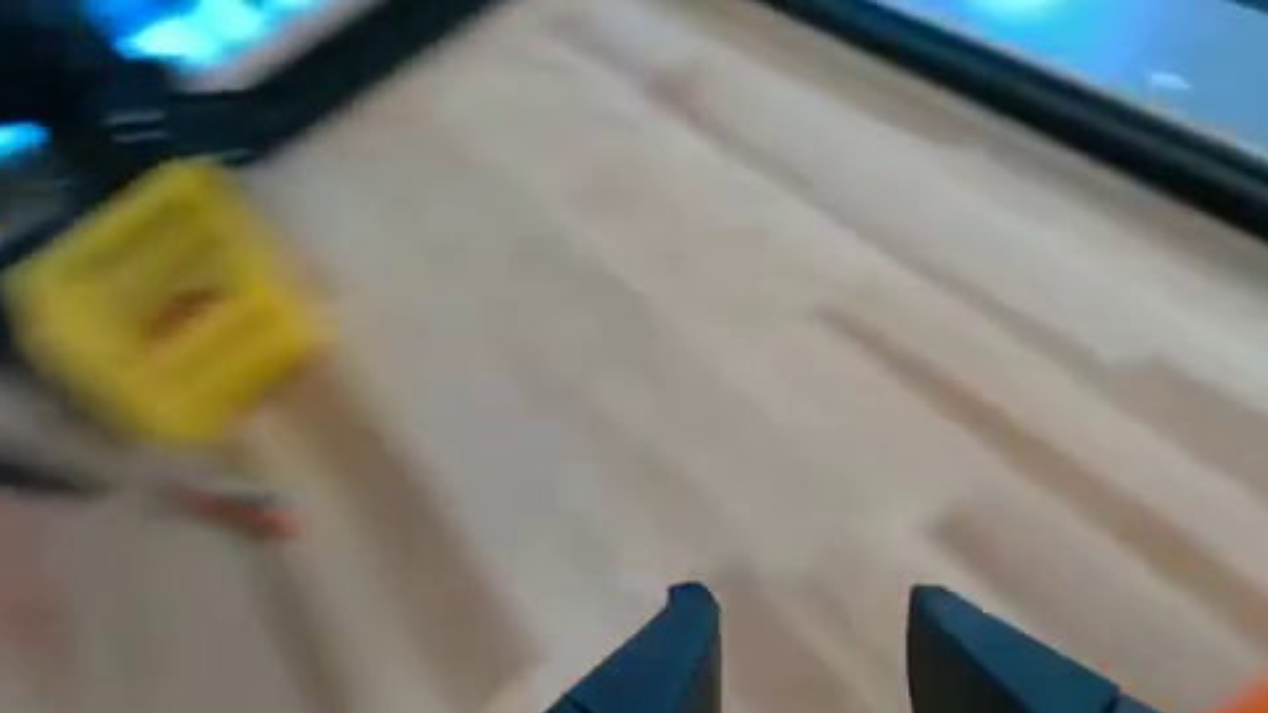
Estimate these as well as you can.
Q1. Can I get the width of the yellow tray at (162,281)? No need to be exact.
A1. My estimate is 12 cm.

